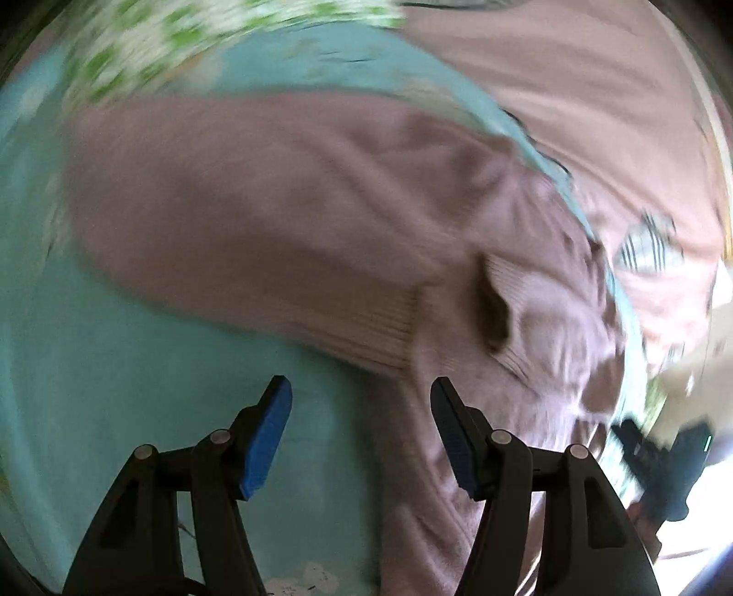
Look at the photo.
Pick the farther one: the point at (222, 142) or the point at (565, 175). Answer in a sentence.

Ranking the point at (222, 142) and the point at (565, 175) by depth, the farther comes out as the point at (565, 175).

What's the length of the vector from the point at (343, 86) to the point at (355, 208) in centimetres? Roughly is fine. Answer in a sentence.

The point at (355, 208) lies at a distance from the point at (343, 86) of about 12 cm.

From where this photo was taken, how far away is the point at (343, 86) in centimetres? Roughly is fine. Answer in a sentence.

Relative to the camera, the point at (343, 86) sits at a depth of 18 cm.

quick q: the point at (229, 192) farther from cam than the point at (415, 169)?

no

What's the distance to the point at (441, 218) from the camera position in centimetres? Roughly is fine. Answer in a sentence.

Along the camera's viewing axis, the point at (441, 218) is 19 cm out.

Please tell me the depth of the point at (355, 208) as seen from the camera. (in centimetres) Roughly is fine. Answer in a sentence.

Relative to the camera, the point at (355, 208) sits at a depth of 17 cm.

